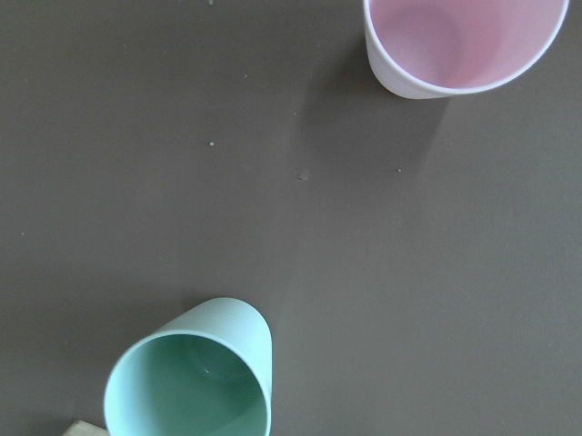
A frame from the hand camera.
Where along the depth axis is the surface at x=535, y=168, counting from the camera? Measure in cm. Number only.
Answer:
24.1
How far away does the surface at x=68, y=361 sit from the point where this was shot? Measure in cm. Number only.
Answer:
27.9
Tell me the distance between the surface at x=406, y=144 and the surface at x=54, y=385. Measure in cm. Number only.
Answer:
27.7
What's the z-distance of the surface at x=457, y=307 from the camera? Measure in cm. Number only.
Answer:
25.4
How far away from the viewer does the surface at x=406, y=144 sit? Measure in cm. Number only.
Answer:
24.5
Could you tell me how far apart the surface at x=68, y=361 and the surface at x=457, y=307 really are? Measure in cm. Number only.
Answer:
25.3
